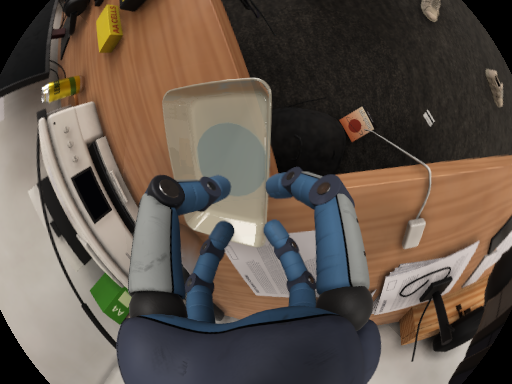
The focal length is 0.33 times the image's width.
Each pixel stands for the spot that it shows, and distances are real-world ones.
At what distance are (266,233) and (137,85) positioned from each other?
0.292m

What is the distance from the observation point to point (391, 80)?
1.730ft

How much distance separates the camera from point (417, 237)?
159 mm

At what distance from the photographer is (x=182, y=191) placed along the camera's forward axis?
0.245 ft

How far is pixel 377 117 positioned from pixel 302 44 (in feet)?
1.736

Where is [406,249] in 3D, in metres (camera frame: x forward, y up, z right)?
(0.189, -0.094, 0.246)

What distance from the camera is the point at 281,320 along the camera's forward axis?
25mm

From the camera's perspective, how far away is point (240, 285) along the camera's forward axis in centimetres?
37.3

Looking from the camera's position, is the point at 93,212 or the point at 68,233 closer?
the point at 93,212

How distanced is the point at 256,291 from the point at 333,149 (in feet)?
2.215

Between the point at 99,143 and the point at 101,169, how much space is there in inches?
2.34

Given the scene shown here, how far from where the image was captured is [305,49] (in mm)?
603

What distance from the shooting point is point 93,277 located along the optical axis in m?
0.424

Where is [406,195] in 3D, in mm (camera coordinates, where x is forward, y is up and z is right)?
(155, -4, 191)

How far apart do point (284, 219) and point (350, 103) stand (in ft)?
2.579

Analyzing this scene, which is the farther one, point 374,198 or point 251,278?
point 251,278

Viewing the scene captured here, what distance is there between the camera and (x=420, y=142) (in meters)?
0.607

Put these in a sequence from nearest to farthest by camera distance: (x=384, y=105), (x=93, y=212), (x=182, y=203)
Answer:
(x=182, y=203) → (x=93, y=212) → (x=384, y=105)

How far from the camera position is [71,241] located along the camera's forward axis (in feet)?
1.037

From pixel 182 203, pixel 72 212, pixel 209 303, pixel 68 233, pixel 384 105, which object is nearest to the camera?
pixel 182 203

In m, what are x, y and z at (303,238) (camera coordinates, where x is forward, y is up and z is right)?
(0.237, -0.068, 0.070)

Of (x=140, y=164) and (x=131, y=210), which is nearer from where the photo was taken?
(x=140, y=164)

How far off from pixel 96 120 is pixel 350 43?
103.7 centimetres
